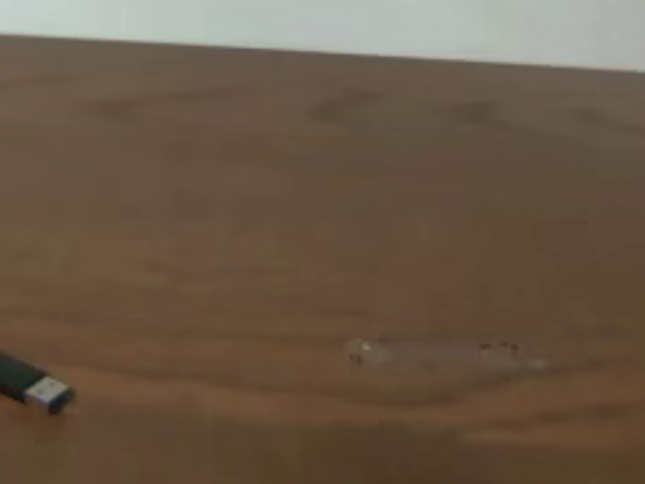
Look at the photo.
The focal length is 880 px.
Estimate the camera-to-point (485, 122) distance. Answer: Roughly 534 millimeters
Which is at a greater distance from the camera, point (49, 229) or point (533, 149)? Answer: Point (533, 149)
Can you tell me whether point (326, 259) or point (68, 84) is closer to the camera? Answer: Point (326, 259)
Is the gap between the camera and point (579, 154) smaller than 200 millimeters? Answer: No
